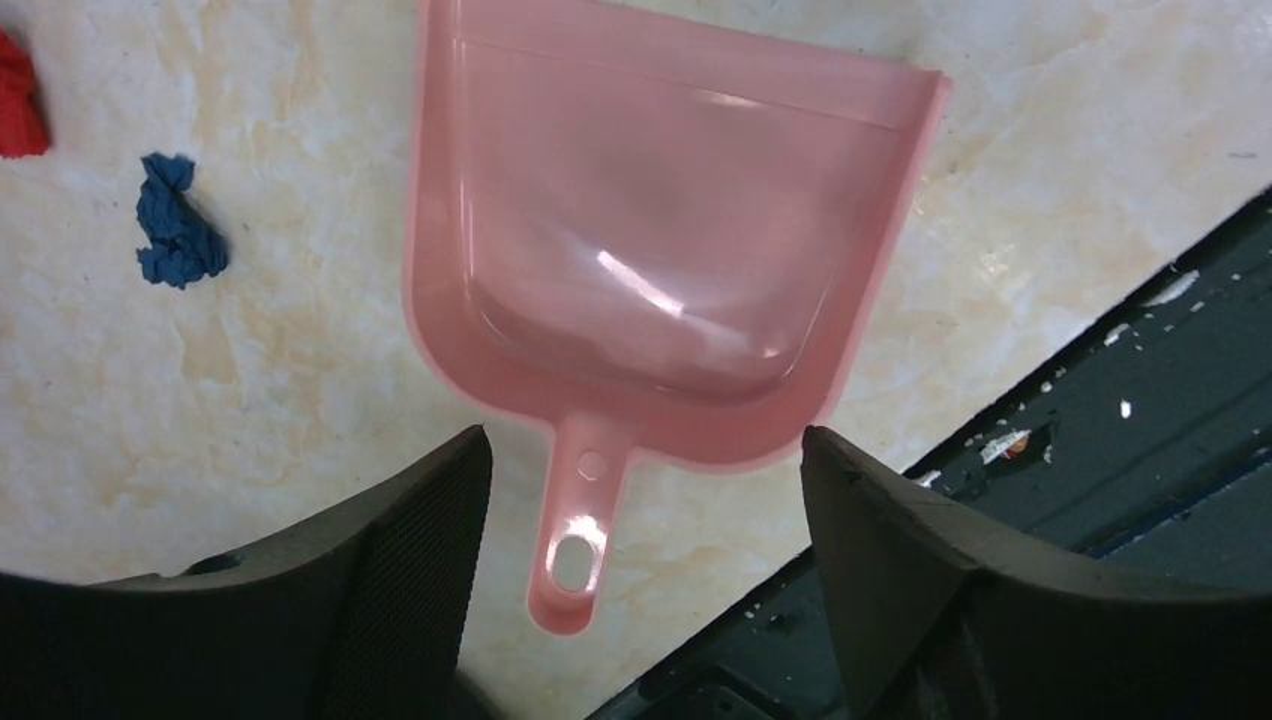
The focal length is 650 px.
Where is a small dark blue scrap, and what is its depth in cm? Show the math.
Position in the image: (179, 240)
Edges: (183, 156), (183, 288)
Apparent size = 288 - 156 = 132 px
Actual size ~ 4.8 cm
Distance from the camera = focal length * actual size / apparent size = 650 * 4.8 / 132 = 23.6 cm
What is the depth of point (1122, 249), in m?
0.18
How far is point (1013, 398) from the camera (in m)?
0.21
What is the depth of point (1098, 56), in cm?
16.2
